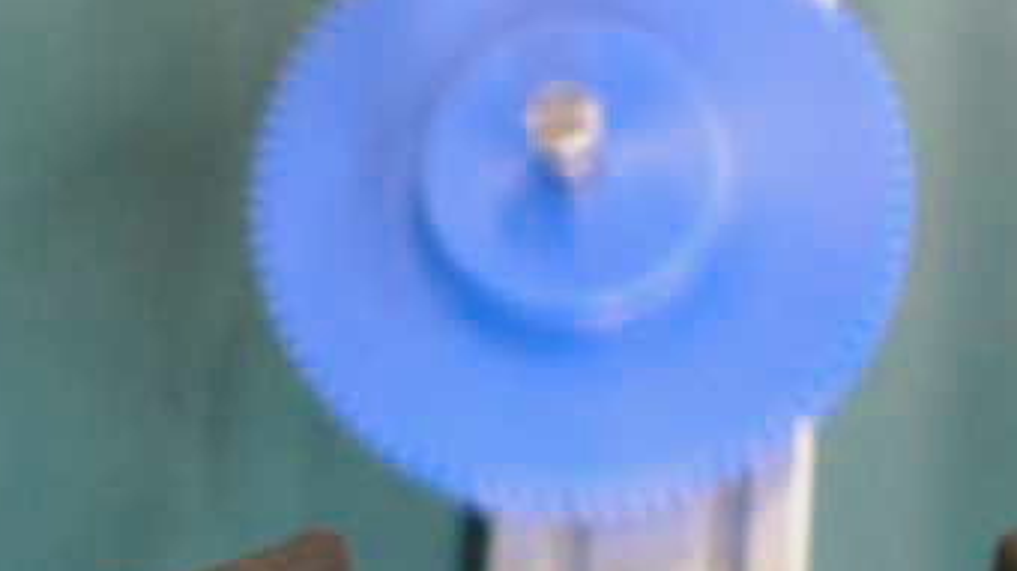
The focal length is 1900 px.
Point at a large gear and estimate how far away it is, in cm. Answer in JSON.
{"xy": [581, 168], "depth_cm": 33.5}
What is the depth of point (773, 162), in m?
0.350
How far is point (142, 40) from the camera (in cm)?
42.2
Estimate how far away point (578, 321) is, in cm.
34.3
